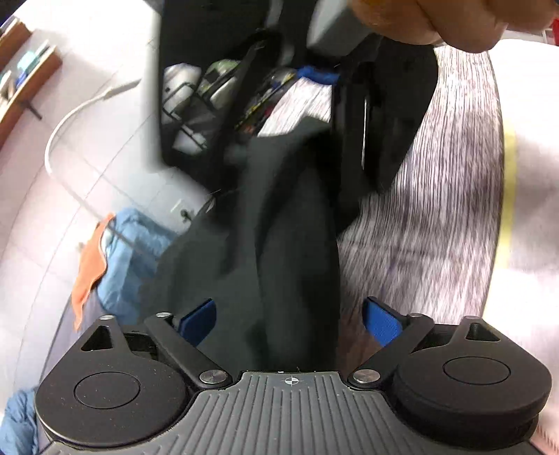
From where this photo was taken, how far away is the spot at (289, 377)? 6.3 cm
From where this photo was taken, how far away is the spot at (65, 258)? 96.1 cm
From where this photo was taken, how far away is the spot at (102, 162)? 94.0 cm
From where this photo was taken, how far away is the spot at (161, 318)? 9.4 cm
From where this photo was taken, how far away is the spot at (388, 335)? 10.7 cm
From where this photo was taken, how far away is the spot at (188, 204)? 125.8 cm
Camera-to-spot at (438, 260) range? 18.7 cm
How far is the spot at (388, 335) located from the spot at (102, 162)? 129.7 cm
